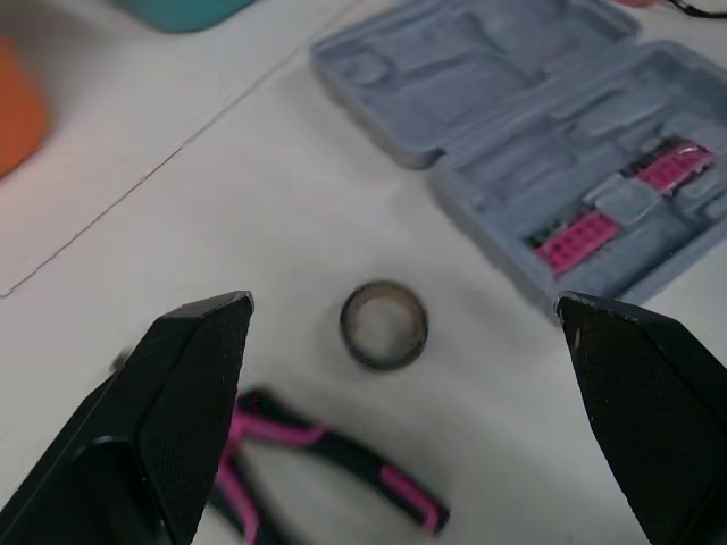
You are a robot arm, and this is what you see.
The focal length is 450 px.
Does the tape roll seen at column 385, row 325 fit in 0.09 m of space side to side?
Yes
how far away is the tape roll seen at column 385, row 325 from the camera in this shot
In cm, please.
Roughly 22.0 cm
